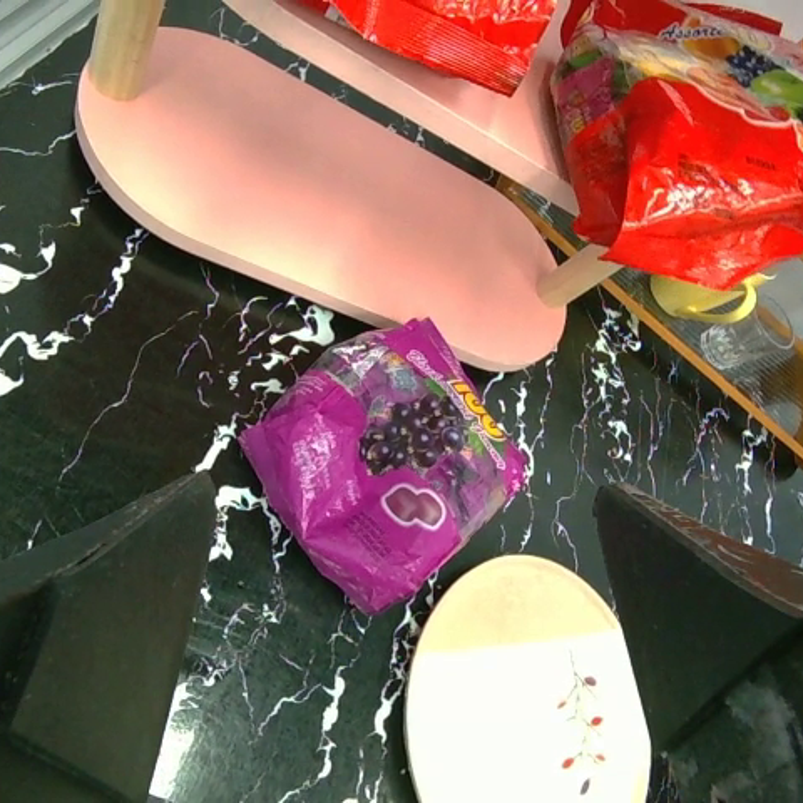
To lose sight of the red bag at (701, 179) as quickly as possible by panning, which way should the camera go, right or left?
left

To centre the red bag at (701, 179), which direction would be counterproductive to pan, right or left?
left

